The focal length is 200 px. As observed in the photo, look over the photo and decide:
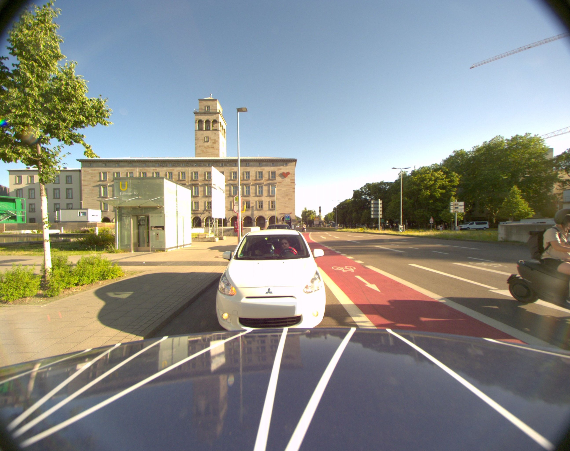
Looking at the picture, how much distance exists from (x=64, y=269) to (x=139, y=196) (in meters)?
6.55

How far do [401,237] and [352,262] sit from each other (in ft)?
52.2

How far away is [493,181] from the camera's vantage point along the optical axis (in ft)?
169

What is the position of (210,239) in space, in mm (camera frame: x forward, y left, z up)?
(18640, 7017, -1113)

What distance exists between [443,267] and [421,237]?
14.0 metres

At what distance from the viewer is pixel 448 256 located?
9289mm

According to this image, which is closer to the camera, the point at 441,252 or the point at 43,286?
the point at 43,286

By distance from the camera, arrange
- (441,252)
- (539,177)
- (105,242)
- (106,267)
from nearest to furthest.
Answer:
(106,267)
(441,252)
(105,242)
(539,177)

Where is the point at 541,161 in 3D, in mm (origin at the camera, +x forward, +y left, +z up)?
(50589, -64650, 16654)

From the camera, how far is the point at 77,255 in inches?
424

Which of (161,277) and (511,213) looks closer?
(161,277)

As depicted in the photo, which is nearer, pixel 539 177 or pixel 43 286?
pixel 43 286

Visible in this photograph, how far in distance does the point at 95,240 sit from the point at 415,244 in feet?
72.9

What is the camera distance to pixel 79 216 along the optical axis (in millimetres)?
44271

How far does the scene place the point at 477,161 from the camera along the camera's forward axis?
57612 mm

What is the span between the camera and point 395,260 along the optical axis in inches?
351

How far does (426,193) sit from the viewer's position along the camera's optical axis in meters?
52.5

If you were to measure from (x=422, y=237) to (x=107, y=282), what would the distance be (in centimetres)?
2238

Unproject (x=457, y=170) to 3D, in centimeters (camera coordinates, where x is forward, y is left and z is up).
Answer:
(6290, -5393, 1807)

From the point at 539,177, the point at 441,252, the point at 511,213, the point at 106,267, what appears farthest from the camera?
the point at 539,177

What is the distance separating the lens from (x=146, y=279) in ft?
20.1

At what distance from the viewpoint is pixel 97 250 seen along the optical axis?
12.8 meters

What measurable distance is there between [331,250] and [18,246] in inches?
793
